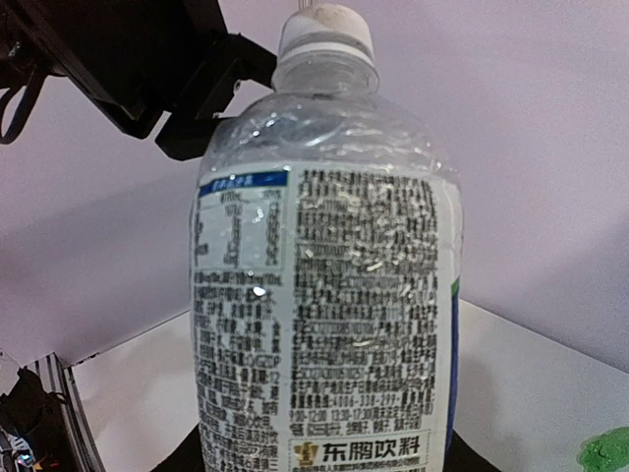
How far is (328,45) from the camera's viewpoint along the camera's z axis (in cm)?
8.1

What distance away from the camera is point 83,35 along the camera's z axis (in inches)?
2.90

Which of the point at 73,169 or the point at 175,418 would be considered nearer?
the point at 175,418

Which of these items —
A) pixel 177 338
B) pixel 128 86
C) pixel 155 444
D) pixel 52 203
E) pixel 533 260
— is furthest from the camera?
pixel 177 338

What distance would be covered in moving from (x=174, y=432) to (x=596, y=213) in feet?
2.403

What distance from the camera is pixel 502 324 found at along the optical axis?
571 millimetres

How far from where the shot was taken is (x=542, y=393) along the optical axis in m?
0.413

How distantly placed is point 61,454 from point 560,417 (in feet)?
2.457

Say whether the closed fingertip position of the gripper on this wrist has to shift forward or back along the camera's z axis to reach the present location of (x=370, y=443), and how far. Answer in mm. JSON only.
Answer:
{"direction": "back", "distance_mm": 45}

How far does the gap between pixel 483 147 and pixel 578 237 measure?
0.766 ft

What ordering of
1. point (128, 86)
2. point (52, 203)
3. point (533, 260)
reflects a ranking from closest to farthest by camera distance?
1. point (128, 86)
2. point (52, 203)
3. point (533, 260)

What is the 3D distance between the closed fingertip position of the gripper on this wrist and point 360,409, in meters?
0.051

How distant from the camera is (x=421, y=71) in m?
0.569

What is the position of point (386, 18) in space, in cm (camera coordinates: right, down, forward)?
(14.3, -43.7, 57.1)

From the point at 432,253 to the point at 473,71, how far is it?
1.919ft

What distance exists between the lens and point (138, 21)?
9.3 centimetres

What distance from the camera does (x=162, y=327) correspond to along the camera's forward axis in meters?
0.611

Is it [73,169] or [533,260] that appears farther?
[533,260]

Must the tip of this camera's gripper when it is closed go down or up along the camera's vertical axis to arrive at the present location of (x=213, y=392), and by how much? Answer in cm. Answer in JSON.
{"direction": "up", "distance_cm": 2.6}

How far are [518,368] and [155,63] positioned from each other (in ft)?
2.031

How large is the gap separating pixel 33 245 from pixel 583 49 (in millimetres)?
963

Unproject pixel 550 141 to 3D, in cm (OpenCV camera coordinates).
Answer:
(38.1, -15.2, 43.8)

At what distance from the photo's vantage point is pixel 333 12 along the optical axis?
84mm

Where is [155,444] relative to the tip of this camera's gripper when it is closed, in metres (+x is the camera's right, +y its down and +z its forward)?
(-0.230, 0.247, 0.284)

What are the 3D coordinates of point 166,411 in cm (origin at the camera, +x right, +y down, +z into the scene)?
(-23.0, 27.2, 43.3)

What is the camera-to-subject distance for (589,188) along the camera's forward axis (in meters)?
0.410

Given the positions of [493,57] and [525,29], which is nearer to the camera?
[525,29]
